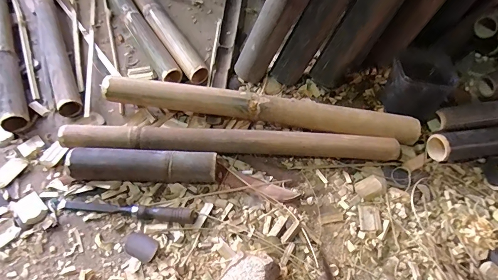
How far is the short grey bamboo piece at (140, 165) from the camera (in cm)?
62.1
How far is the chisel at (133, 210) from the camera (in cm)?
59.1
